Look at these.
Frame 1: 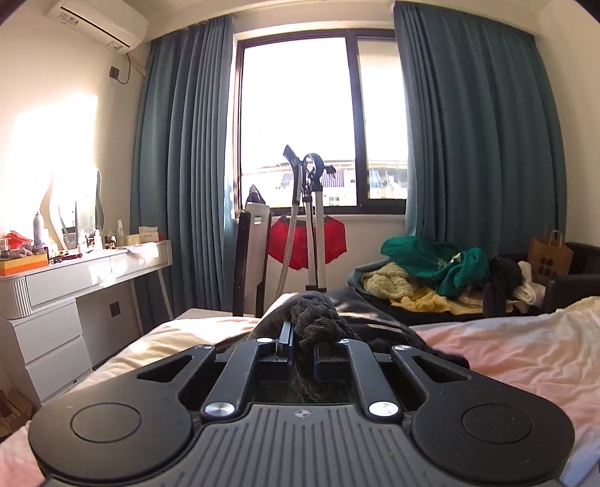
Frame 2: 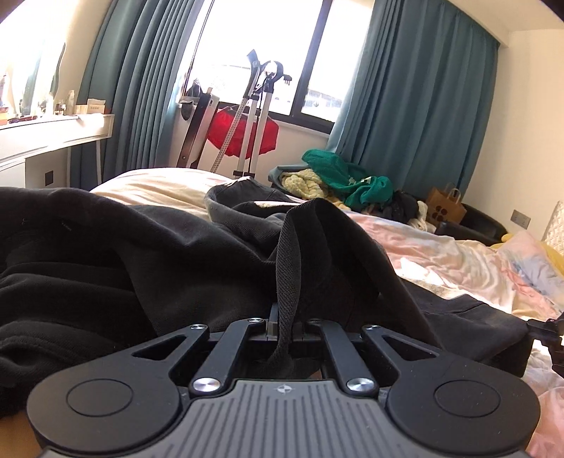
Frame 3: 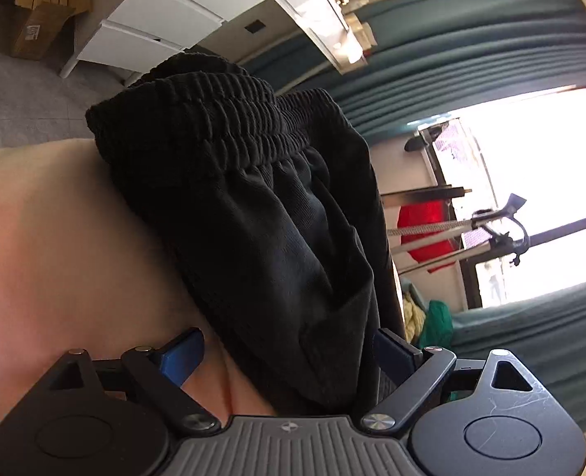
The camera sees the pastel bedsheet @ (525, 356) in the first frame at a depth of 1.3 feet.
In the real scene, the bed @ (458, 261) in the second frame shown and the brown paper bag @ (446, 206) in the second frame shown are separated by 3.9 feet, point to point.
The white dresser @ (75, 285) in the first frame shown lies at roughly 3.1 feet from the camera.
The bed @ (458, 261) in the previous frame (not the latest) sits 2.3 feet from the camera.
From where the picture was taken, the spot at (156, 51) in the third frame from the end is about 5.1 feet away.
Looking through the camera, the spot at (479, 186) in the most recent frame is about 5.4 feet away.
